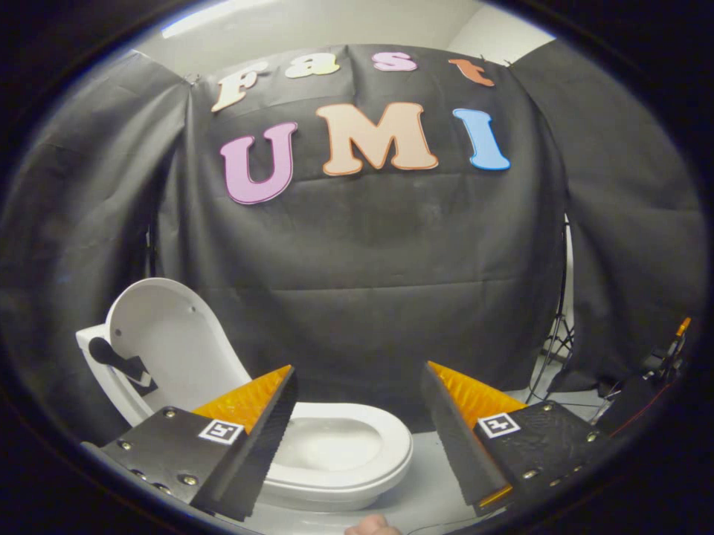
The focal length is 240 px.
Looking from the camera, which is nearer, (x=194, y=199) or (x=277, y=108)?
(x=277, y=108)

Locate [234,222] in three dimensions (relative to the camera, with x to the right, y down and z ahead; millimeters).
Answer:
(-441, -190, 793)

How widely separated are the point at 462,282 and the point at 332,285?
15.84 inches

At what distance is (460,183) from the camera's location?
0.693 meters

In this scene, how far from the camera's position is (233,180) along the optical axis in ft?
2.600

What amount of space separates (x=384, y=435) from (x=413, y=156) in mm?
869

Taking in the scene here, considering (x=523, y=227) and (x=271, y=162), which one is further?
(x=271, y=162)

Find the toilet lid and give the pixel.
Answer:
(171, 338)

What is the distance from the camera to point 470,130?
674mm

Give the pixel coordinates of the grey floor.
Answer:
[425, 482]

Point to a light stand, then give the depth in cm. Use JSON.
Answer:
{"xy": [555, 328], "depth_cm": 74.3}

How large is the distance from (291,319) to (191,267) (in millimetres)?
477

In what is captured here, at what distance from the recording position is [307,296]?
2.480 ft

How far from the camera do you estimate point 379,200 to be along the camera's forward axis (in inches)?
28.37

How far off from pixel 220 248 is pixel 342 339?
0.574m

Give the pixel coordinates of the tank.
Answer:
(94, 356)

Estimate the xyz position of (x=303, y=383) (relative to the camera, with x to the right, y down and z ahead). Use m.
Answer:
(-0.198, 0.478, 0.778)

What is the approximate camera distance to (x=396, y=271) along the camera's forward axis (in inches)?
28.26

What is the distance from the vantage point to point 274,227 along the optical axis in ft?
2.538

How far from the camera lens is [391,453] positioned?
318 millimetres

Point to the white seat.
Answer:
[367,438]
